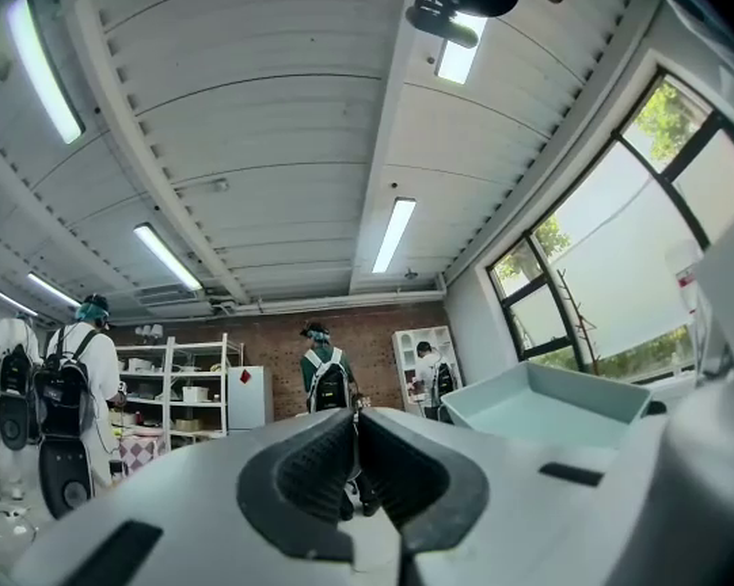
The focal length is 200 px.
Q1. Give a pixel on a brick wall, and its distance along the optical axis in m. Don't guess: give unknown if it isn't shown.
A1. (369, 347), 3.62m

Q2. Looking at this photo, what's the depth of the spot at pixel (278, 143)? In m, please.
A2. 1.41m

